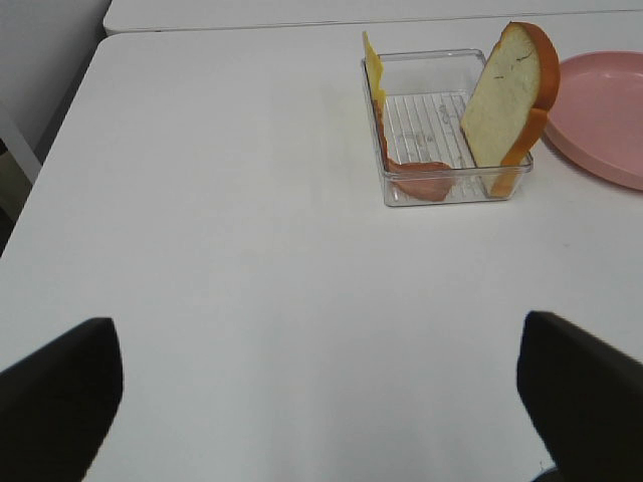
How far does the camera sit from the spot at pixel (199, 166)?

approx. 517 millimetres

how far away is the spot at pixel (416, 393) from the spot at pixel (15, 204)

approx. 464 millimetres

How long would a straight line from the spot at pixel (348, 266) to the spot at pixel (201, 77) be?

approx. 334 millimetres

